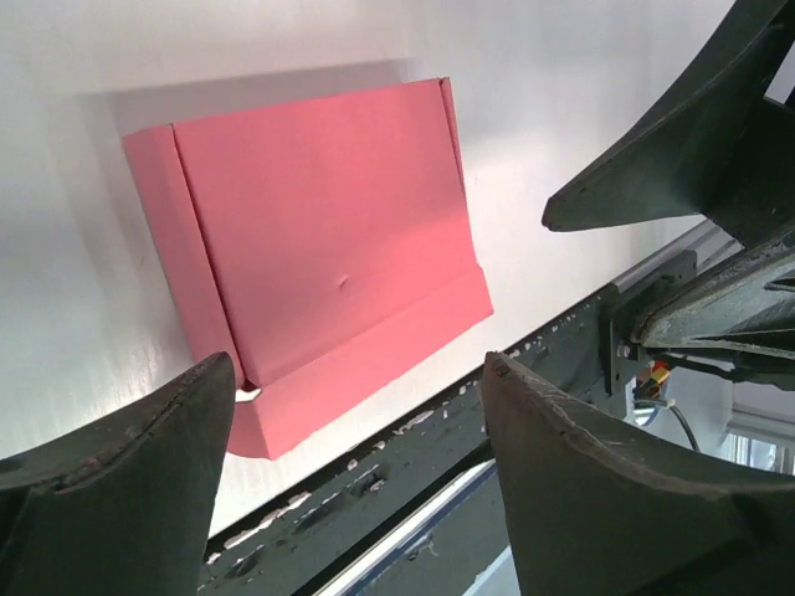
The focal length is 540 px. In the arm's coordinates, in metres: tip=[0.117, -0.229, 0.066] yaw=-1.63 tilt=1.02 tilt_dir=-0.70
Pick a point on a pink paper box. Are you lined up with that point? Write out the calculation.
Pink paper box: at (303, 198)
Spot straight below the gripper: (286, 346)
Offset right in the image: about 0.008 m
Offset up in the image: about 0.048 m
Image right, in the arm's axes = (cos(yaw), sin(yaw)) = (cos(-1.63), sin(-1.63)) = (-0.059, -0.998)
Image up, in the arm's axes = (-sin(yaw), cos(yaw)) = (0.998, -0.059)
Move = offset right * image right + offset up * image up = 0.008 * (-0.059, -0.998) + 0.048 * (0.998, -0.059) = (0.047, -0.011) m
Target = tip + move = (0.117, -0.229) + (0.047, -0.011) = (0.164, -0.240) m
Length of the move = sqrt(0.047^2 + (-0.011)^2) = 0.048 m
Lined up (within 0.02 m)? 0.048 >= 0.02, so no
